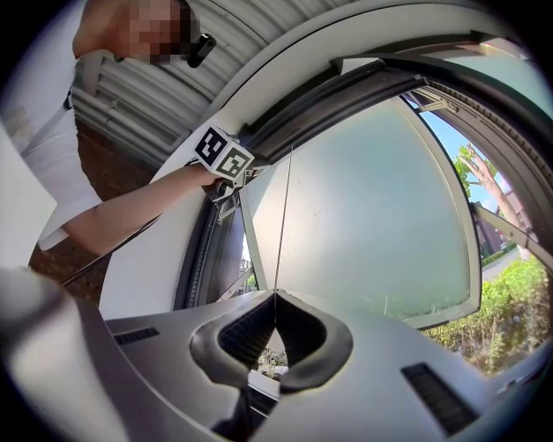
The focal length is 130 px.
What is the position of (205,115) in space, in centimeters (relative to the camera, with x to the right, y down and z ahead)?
(-70.1, -105.8, 104.9)

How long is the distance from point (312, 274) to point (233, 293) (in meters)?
0.320

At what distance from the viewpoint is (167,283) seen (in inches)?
13.92

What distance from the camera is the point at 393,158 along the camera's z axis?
0.318 m

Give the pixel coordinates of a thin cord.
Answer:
(283, 217)

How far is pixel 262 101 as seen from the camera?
911 mm

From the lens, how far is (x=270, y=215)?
596 millimetres

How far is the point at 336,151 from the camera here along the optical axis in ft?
1.423

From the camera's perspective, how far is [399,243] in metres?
0.305

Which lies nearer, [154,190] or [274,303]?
[274,303]

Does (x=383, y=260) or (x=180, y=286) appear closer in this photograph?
(x=383, y=260)

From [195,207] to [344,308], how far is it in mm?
708

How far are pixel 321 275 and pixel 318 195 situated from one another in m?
0.284

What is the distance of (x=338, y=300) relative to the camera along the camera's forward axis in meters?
0.392

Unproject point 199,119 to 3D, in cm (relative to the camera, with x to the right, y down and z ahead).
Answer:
(-88.5, -118.7, 121.3)

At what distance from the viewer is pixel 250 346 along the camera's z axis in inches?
2.72

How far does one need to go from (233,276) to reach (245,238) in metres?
0.192

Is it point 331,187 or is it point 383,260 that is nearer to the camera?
point 383,260
